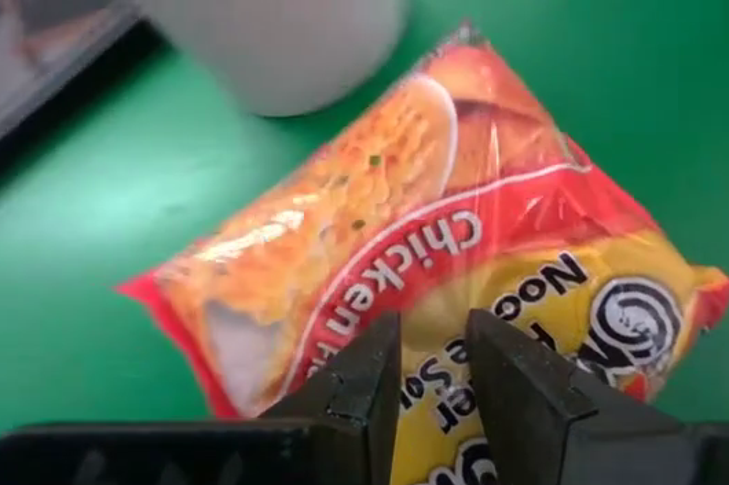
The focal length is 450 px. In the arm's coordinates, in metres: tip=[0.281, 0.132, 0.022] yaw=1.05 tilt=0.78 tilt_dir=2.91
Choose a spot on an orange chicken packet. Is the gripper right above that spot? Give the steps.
Orange chicken packet: at (420, 261)
Going straight down, the gripper lands at: (437, 329)
Offset right in the picture ≈ -0.002 m
Offset up in the picture ≈ 0.015 m
Picture right, in the arm's axes = (cos(yaw), sin(yaw)) = (cos(1.05), sin(1.05)) = (0.498, 0.867)
Picture up, in the arm's axes = (-sin(yaw), cos(yaw)) = (-0.867, 0.498)
Move = offset right · picture right + offset up · picture up = -0.002 · (0.498, 0.867) + 0.015 · (-0.867, 0.498) = (-0.014, 0.006) m
Target = tip + move = (0.281, 0.132) + (-0.014, 0.006) = (0.267, 0.138) m
Length of the move = √((-0.014)² + 0.006²) = 0.015 m
Lined up (within 0.02 m)? 0.015 < 0.02, so yes
